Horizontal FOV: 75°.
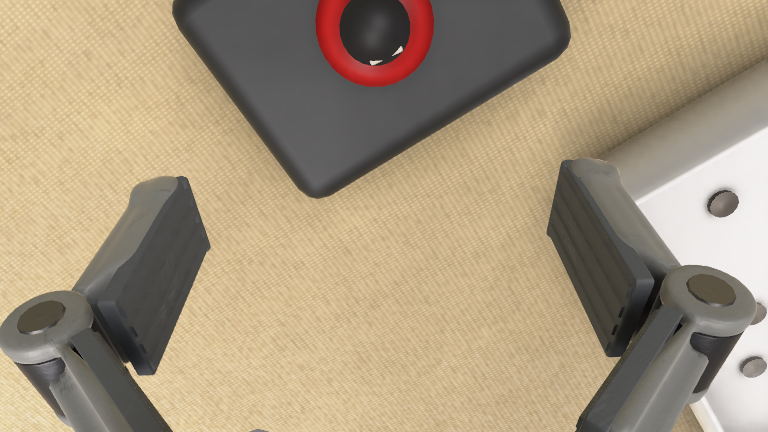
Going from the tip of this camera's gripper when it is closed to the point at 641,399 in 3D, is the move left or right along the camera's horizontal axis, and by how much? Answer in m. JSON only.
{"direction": "right", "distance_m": 0.041}

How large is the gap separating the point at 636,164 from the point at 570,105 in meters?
0.06

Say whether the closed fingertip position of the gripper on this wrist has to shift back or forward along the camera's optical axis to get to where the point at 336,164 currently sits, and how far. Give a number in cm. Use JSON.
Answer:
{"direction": "forward", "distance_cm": 13.2}

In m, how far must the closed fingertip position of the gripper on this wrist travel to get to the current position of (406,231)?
0.23

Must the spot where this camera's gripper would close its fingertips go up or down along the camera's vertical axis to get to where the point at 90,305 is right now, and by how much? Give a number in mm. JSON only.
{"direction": "down", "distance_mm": 21}

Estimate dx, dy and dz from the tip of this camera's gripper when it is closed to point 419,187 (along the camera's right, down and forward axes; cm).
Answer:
(2.7, -1.7, 21.3)

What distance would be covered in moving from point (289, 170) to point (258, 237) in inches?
4.18

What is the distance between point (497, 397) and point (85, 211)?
356mm

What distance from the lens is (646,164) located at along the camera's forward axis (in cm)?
30.2

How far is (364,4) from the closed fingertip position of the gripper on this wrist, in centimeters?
11.7

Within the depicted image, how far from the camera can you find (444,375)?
0.42m

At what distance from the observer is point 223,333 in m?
0.40

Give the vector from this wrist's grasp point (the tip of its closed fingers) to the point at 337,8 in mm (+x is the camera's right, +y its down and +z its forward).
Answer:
(-19, -92, 93)

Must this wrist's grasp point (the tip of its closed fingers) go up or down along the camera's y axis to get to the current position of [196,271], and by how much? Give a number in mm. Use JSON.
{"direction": "down", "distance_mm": 18}

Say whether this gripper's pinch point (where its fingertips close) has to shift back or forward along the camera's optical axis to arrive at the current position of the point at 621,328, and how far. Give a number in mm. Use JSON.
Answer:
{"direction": "back", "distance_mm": 34}

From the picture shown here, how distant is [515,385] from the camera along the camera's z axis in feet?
1.39

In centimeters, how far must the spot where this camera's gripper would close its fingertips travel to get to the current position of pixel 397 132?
13.2

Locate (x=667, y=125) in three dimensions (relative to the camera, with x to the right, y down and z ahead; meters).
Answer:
(0.183, -0.058, 0.322)

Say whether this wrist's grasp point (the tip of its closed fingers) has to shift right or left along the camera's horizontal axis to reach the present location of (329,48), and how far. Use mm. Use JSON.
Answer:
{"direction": "left", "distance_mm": 24}

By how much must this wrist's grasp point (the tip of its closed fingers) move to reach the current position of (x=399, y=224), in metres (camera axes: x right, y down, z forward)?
(0.013, 0.010, 0.225)
